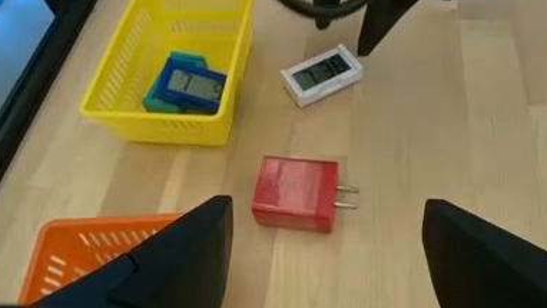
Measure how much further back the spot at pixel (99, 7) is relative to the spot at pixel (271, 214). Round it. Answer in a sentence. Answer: Seen from the camera, the spot at pixel (99, 7) lies further off than the spot at pixel (271, 214) by about 7 in.
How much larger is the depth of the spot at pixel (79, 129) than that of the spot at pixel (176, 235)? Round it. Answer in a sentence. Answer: The difference in camera distance, the spot at pixel (79, 129) minus the spot at pixel (176, 235), is 13 in.
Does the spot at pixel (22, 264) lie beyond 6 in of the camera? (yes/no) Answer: yes
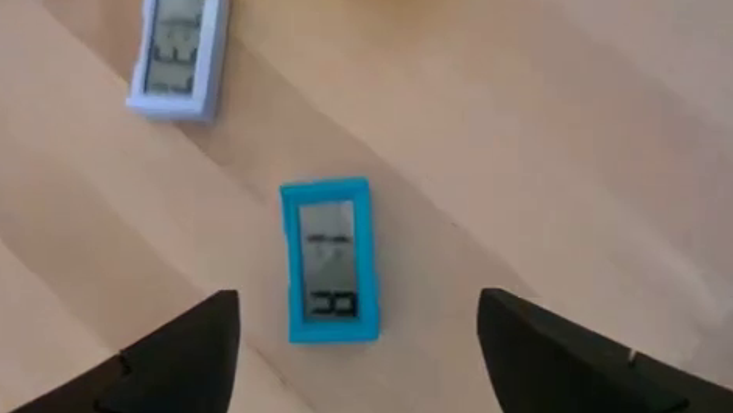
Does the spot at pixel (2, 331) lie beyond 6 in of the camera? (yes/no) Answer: yes
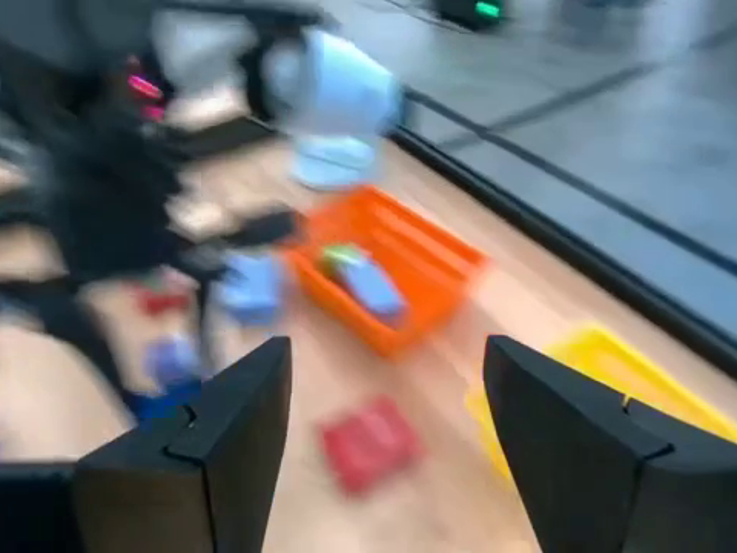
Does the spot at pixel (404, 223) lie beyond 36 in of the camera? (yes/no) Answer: no
